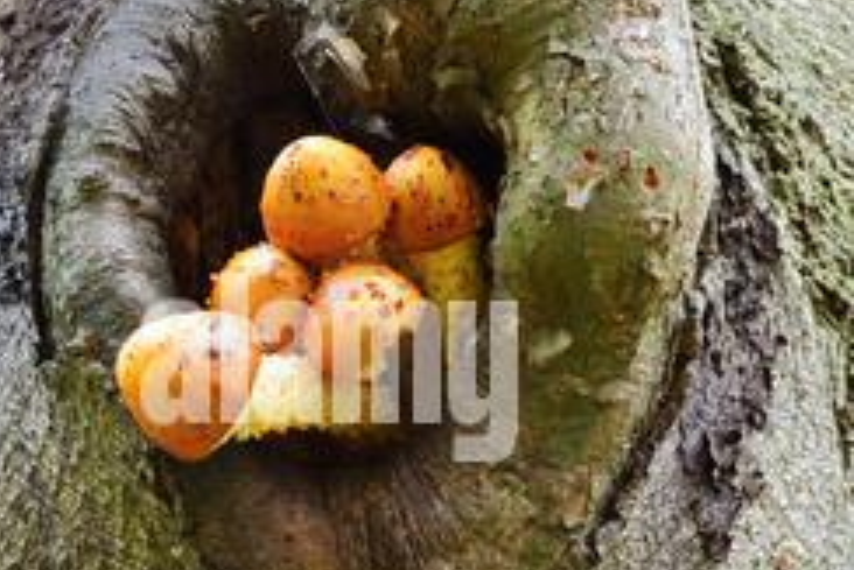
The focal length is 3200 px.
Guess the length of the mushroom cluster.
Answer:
17 cm.
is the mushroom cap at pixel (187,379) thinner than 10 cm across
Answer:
Yes.
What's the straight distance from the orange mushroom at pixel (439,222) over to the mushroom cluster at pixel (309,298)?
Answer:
6 cm.
